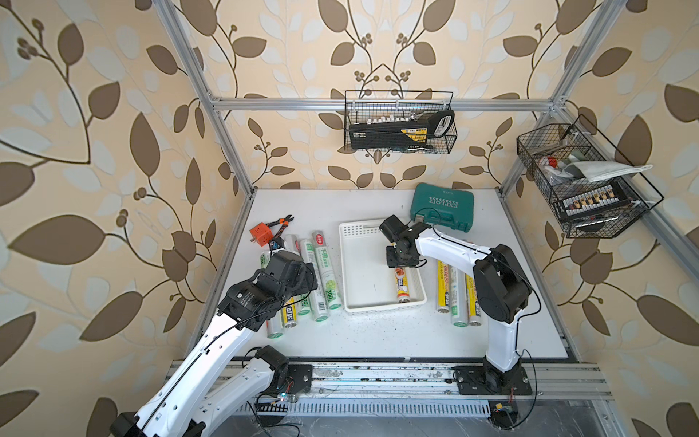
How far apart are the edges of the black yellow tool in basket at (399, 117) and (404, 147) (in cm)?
9.3
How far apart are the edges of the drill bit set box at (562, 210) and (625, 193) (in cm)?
13.0
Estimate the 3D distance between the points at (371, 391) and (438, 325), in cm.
28.2
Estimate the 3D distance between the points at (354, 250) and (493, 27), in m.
0.82
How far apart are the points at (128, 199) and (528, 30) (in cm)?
116.2
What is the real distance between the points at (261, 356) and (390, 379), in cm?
36.4
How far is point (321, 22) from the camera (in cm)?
76.7
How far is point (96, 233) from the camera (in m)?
0.56
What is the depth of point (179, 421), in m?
0.39
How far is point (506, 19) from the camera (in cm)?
75.5
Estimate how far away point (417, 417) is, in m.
0.70
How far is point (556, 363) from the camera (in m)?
0.81
